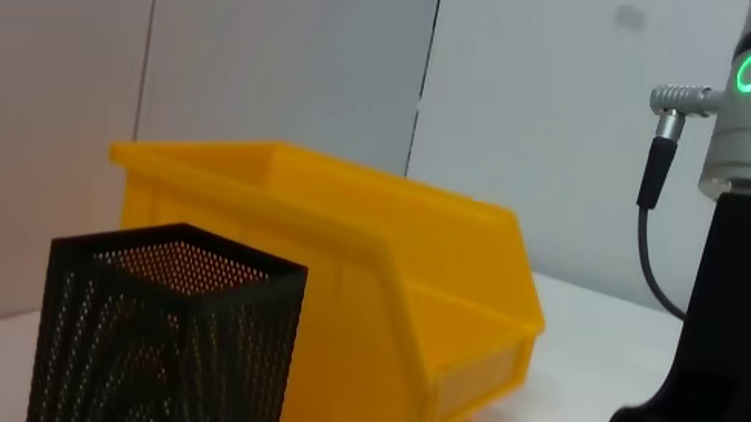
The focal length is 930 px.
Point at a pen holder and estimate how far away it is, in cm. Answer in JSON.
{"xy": [168, 323], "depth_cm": 33.4}
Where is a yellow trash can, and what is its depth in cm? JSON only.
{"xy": [369, 229], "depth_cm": 43.1}
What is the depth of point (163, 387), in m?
0.337
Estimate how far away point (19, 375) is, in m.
0.490
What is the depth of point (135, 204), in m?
0.509
